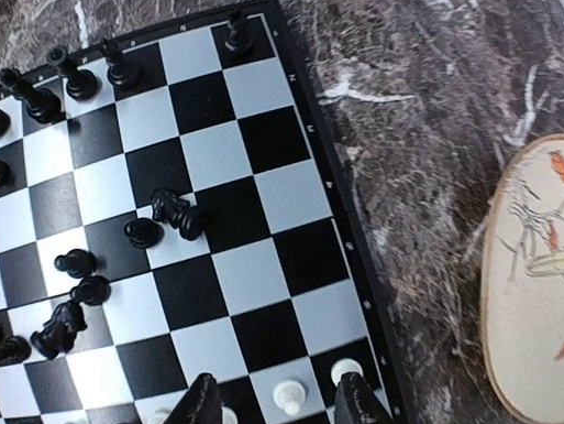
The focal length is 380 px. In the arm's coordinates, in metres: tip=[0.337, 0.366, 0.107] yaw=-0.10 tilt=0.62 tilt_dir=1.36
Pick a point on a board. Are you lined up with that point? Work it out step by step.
Board: pixel (258, 303)
Going straight down, the gripper lands at: (264, 334)
Offset right in the picture ≈ -0.003 m
Offset up in the picture ≈ 0.016 m
Picture right, in the arm's axes = (cos(yaw), sin(yaw)) = (cos(-0.10), sin(-0.10)) = (0.995, -0.100)
Picture up, in the arm's axes = (-sin(yaw), cos(yaw)) = (0.100, 0.995)
Move = offset right × picture right + offset up × picture up = -0.003 × (0.995, -0.100) + 0.016 × (0.100, 0.995) = (-0.001, 0.016) m
Goal = tip + move = (0.337, 0.366) + (-0.001, 0.016) = (0.336, 0.382) m
Distance to move = √((-0.001)² + 0.016²) = 0.016 m
Lined up (within 0.02 m)? 0.016 < 0.02, so yes
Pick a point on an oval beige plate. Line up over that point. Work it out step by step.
Oval beige plate: pixel (559, 327)
Going straight down, the gripper lands at: (264, 334)
Offset right in the picture ≈ 0.194 m
Offset up in the picture ≈ -0.016 m
Picture right, in the arm's axes = (cos(yaw), sin(yaw)) = (cos(-0.10), sin(-0.10)) = (0.995, -0.100)
Picture up, in the arm's axes = (-sin(yaw), cos(yaw)) = (0.100, 0.995)
Move = offset right × picture right + offset up × picture up = 0.194 × (0.995, -0.100) + (-0.016) × (0.100, 0.995) = (0.191, -0.035) m
Goal = tip + move = (0.337, 0.366) + (0.191, -0.035) = (0.528, 0.331) m
Distance to move = √(0.191² + (-0.035)²) = 0.194 m
Lined up before the move (within 0.02 m)? 0.194 ≥ 0.02, so no
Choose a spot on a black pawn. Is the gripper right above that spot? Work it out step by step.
Black pawn: pixel (83, 87)
Going straight down, the gripper lands at: (264, 334)
Offset right in the picture ≈ -0.103 m
Offset up in the picture ≈ 0.128 m
Picture right, in the arm's axes = (cos(yaw), sin(yaw)) = (cos(-0.10), sin(-0.10)) = (0.995, -0.100)
Picture up, in the arm's axes = (-sin(yaw), cos(yaw)) = (0.100, 0.995)
Move = offset right × picture right + offset up × picture up = -0.103 × (0.995, -0.100) + 0.128 × (0.100, 0.995) = (-0.090, 0.138) m
Goal = tip + move = (0.337, 0.366) + (-0.090, 0.138) = (0.247, 0.504) m
Distance to move = √((-0.090)² + 0.138²) = 0.165 m
Lined up (within 0.02 m)? 0.165 ≥ 0.02, so no
